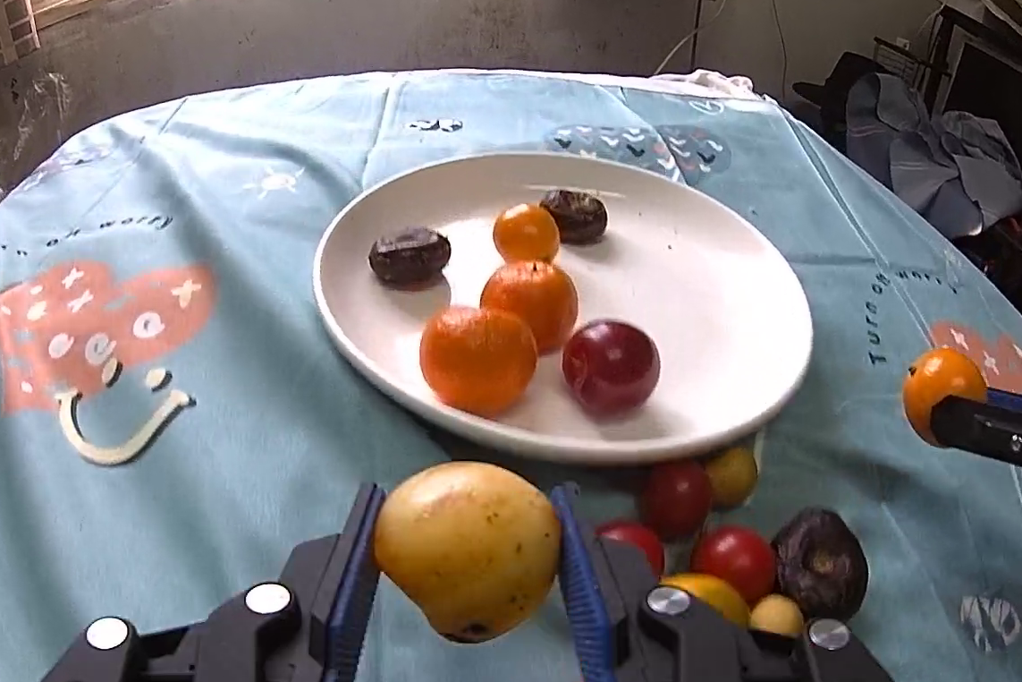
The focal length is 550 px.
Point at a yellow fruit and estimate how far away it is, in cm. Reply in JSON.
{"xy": [467, 549], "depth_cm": 9.6}
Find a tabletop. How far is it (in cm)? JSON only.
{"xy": [20, 549], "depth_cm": 15.9}
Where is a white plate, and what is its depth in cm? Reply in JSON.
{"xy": [735, 236], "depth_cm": 30.7}
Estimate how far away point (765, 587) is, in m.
0.159
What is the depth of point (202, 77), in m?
0.890
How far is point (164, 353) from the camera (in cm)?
24.5
